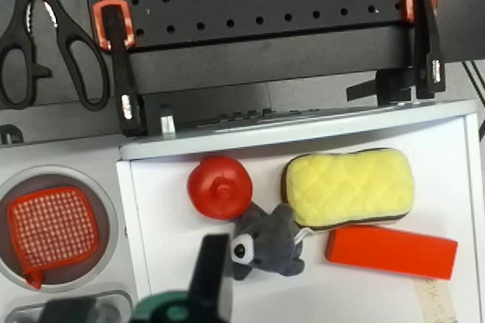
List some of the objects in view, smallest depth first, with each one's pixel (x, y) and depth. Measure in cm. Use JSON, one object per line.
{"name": "red ball", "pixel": [220, 187], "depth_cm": 34.6}
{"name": "gray plush toy", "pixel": [272, 243], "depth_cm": 35.2}
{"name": "yellow sponge", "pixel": [324, 191], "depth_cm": 35.8}
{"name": "red rectangular block", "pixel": [374, 247], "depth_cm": 40.3}
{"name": "red strainer", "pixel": [53, 228], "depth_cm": 75.9}

